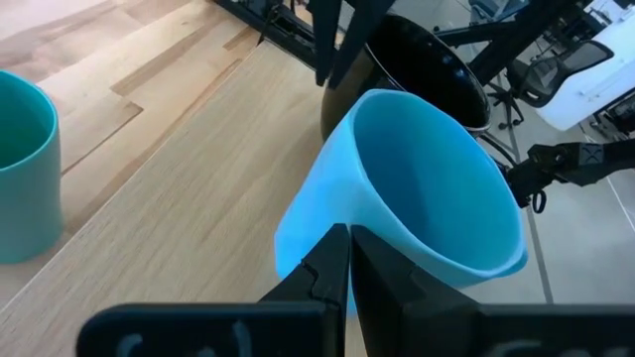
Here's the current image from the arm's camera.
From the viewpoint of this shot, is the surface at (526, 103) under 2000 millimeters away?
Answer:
No
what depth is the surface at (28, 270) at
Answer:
241 millimeters
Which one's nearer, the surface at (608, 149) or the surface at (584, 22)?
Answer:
The surface at (608, 149)
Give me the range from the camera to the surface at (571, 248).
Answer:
2162 millimeters
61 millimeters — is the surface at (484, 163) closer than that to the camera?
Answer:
No
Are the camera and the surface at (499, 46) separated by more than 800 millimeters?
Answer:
No
